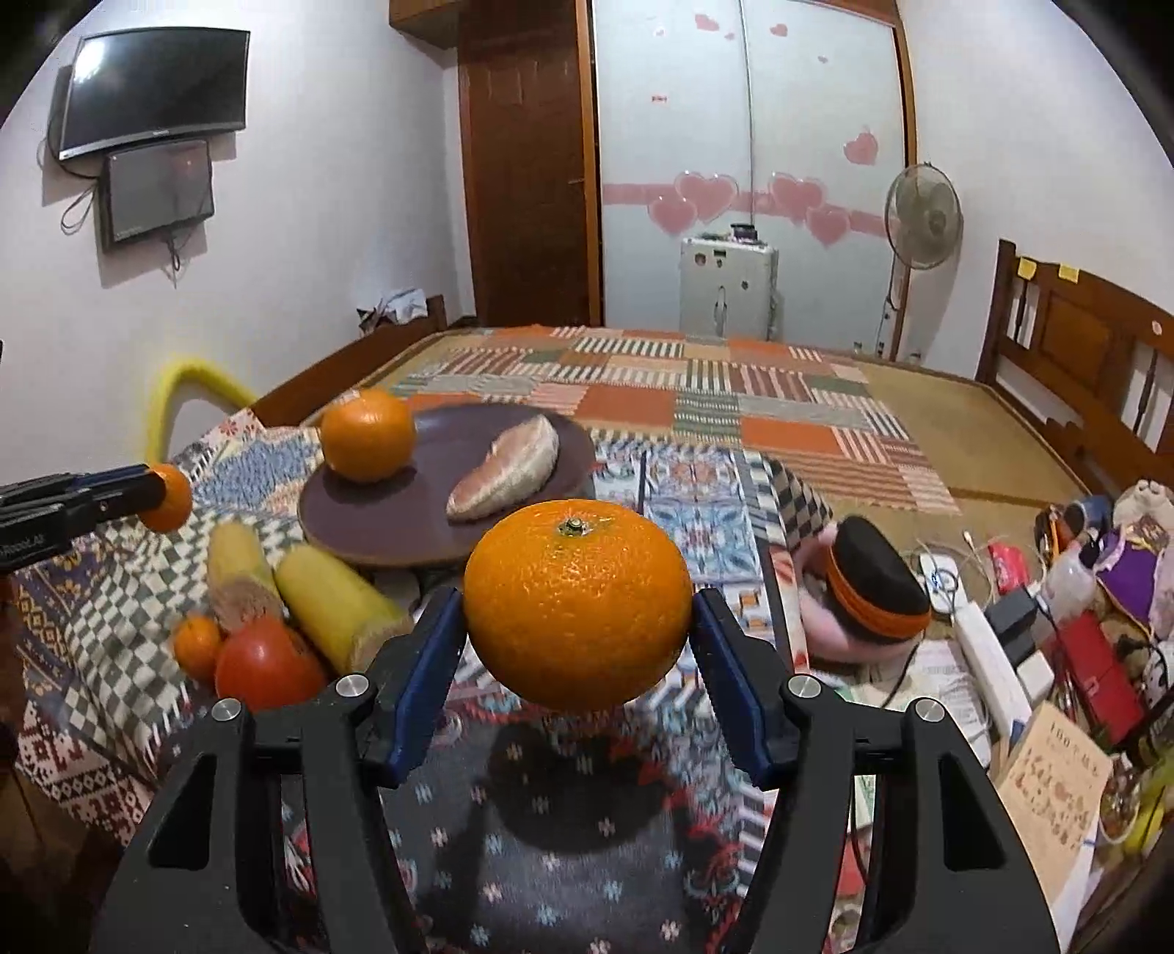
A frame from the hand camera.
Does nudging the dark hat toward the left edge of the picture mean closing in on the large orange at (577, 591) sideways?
yes

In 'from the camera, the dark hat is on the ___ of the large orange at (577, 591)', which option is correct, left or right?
right

